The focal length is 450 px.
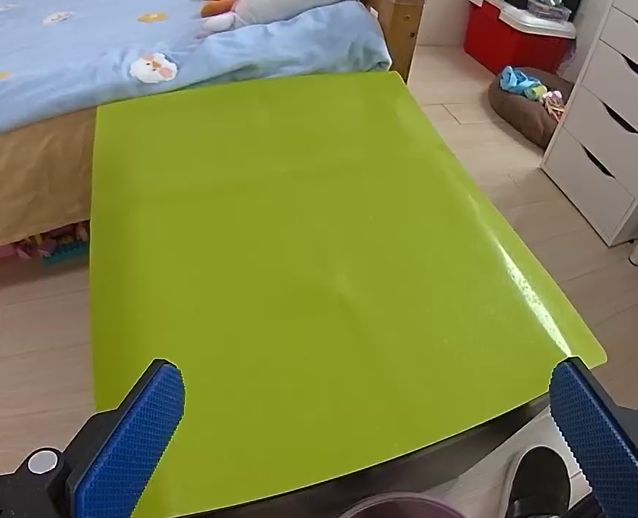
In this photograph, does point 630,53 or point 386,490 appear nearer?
point 386,490

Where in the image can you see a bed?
(1, 57)

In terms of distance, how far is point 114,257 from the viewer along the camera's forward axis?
426mm

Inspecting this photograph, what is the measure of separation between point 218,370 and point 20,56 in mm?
794

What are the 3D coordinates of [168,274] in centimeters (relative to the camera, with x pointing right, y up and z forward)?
(-14.6, -1.5, 41.5)

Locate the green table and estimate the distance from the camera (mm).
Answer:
[305, 245], 451 mm

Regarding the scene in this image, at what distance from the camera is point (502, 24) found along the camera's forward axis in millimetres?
1513

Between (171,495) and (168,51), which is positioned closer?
(171,495)

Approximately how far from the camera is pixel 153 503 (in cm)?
27.8

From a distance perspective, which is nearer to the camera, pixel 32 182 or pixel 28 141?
pixel 28 141

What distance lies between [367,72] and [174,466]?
0.66 m

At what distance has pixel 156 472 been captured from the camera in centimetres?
29.4

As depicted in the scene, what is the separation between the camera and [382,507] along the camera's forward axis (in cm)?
47.3

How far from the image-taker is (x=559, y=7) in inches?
54.23

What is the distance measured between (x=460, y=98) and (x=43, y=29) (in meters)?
1.36

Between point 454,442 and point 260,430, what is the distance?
0.545ft

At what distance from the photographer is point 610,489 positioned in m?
0.07

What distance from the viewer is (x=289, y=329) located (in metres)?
0.39

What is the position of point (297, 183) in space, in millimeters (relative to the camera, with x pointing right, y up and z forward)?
(-25, 87, 513)
